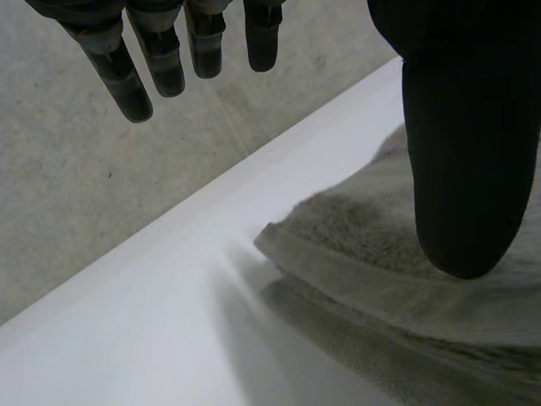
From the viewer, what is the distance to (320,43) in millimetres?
634

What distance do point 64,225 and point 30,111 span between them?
174 millimetres

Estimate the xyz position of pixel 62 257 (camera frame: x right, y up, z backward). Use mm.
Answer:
(-327, -85, -546)

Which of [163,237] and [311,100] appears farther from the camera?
[311,100]

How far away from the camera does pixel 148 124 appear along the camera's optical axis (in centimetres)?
55.7

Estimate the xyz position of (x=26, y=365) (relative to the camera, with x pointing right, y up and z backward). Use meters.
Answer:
(-0.228, -0.152, -0.325)

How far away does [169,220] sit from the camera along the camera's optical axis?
525 mm

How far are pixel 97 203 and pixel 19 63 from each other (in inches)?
8.67

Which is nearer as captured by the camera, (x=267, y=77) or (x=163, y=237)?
(x=163, y=237)

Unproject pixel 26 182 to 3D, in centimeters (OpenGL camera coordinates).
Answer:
(-36.1, 3.1, -51.4)

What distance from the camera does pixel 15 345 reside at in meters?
0.400

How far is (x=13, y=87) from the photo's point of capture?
490mm

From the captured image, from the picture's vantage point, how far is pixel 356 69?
0.668 meters

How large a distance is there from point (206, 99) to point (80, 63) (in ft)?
0.623

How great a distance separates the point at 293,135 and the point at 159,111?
0.722 ft

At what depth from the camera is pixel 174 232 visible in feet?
1.491

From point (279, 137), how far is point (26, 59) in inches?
15.32

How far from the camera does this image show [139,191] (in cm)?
57.0

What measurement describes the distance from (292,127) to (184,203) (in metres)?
0.234

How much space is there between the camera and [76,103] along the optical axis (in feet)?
1.702
